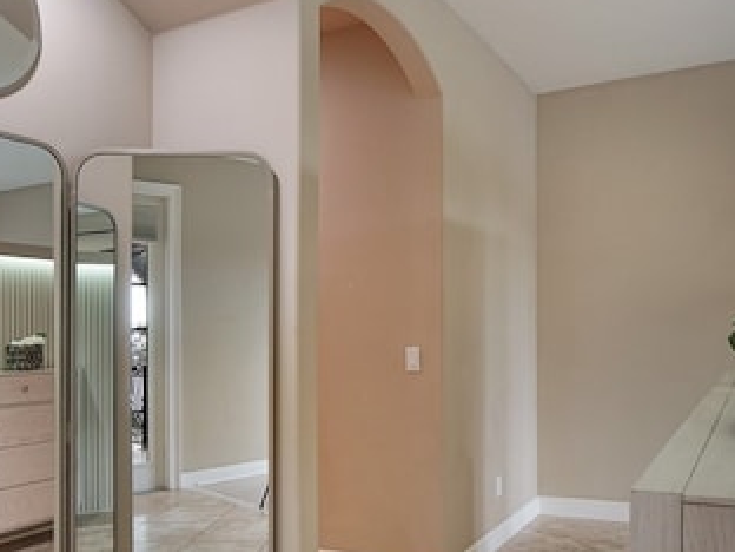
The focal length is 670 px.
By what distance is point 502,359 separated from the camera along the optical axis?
3.82m

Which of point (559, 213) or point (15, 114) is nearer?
point (15, 114)

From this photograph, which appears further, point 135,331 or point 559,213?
point 559,213

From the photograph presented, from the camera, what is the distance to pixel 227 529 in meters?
2.23

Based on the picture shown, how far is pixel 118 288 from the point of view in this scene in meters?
2.23

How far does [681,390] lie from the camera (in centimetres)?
387

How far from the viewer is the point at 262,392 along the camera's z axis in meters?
2.25

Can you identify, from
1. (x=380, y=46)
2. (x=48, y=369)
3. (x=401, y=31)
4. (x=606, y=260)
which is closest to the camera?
(x=48, y=369)

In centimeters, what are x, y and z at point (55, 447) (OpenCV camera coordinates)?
(-93, 52, 208)

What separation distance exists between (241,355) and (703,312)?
9.49ft

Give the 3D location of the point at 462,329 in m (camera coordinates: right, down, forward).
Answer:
(0.50, 0.28, 3.37)

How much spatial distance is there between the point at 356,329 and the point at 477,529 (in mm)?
1223

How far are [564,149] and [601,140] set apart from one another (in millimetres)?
245

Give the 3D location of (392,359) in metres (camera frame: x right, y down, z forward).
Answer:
(0.13, 0.42, 3.30)

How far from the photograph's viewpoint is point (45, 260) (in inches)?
82.1

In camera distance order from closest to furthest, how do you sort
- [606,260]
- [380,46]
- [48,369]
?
[48,369]
[380,46]
[606,260]

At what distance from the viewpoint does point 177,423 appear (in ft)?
7.68

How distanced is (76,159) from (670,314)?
10.8ft

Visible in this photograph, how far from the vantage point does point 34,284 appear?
6.74 feet

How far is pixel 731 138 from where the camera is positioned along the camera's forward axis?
3.85 meters

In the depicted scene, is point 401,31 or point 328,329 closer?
point 401,31

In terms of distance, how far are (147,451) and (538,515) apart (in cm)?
280

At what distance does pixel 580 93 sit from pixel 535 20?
105 cm
